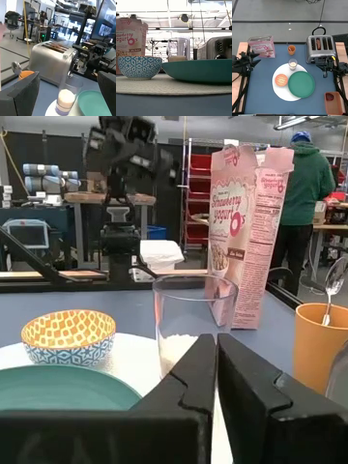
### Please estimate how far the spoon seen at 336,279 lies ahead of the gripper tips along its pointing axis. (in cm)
~28.1cm.

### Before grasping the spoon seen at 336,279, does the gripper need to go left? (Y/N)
N.

